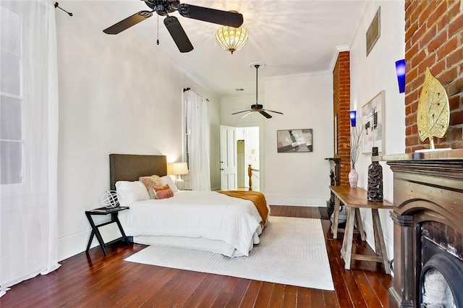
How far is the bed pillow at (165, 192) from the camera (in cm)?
379.9
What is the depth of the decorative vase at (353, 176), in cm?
353.3
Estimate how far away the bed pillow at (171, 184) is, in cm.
443.8
